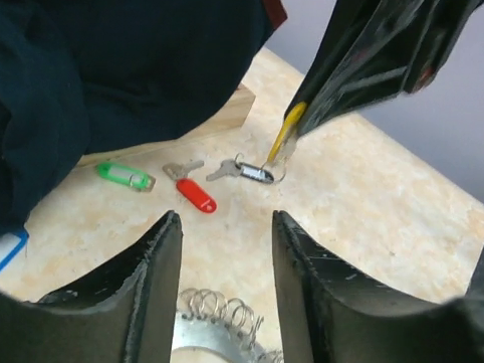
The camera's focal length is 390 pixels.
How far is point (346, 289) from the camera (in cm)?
7.7
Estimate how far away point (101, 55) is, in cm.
33.3
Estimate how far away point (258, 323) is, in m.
0.311
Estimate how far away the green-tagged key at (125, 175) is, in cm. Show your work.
True size ~ 5.5 cm
Edge pixels: (98, 165), (152, 185)
Size in pixels = sqrt((152 - 98)**2 + (185 - 165)**2) = 58 px
Distance = focal length * true size / size in pixels = 390 * 5.5 / 58 = 37.0 cm
